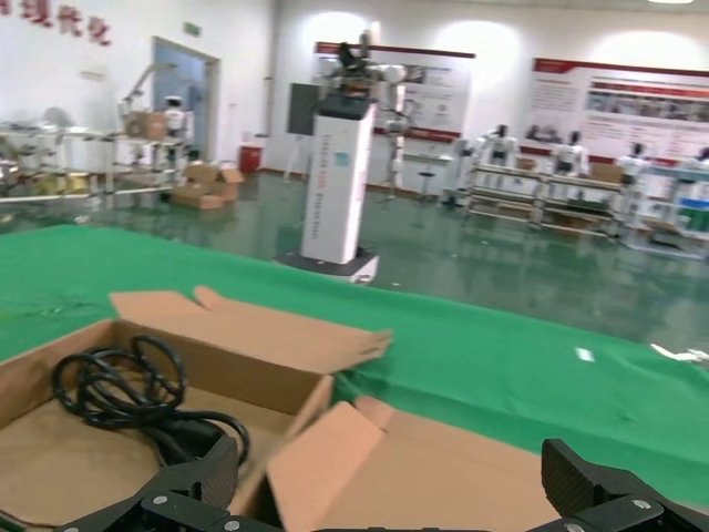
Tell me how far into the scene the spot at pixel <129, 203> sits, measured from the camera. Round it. 4.7 m
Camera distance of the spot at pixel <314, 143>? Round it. 2.4 m
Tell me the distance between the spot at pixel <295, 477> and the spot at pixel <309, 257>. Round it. 2.4 m
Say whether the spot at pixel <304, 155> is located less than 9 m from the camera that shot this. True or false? true
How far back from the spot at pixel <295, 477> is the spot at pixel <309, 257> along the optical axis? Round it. 2.4 m
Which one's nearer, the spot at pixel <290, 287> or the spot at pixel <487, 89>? the spot at pixel <290, 287>
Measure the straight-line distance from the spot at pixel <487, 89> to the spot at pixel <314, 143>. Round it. 4.7 m
